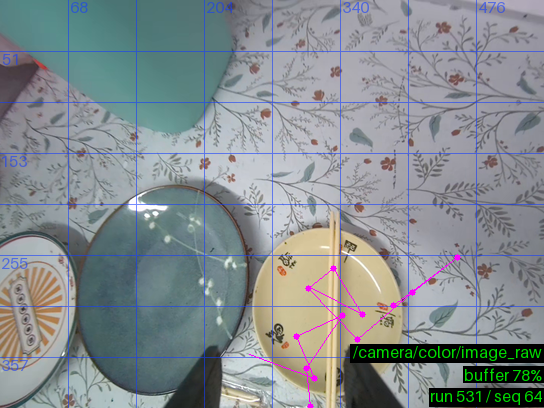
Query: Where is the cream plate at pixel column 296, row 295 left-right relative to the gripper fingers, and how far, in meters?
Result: 0.014 m to the right
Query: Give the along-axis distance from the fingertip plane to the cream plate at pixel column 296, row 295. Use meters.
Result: approximately 0.155 m
